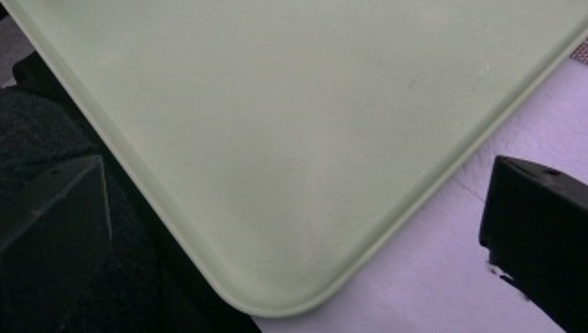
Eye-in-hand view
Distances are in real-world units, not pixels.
[INFO] direct distance the point at <425, 87>–the point at <126, 288>: 17.9 cm
[INFO] nearer of the point at <186, 148> and the point at <126, 288>: the point at <126, 288>
[INFO] spatial distance the point at <195, 323> to the point at <186, 148>: 8.8 cm
[INFO] measured depth of the point at <466, 51>: 21.3 cm
[INFO] depth reading for the point at <166, 225>: 18.0 cm
[INFO] farther of the point at <432, 292> and the point at <425, 87>: the point at <425, 87>
[INFO] straight-line distance the point at <166, 225> to the point at <466, 51>: 17.8 cm
[INFO] measured depth of the point at <195, 323>: 18.3 cm
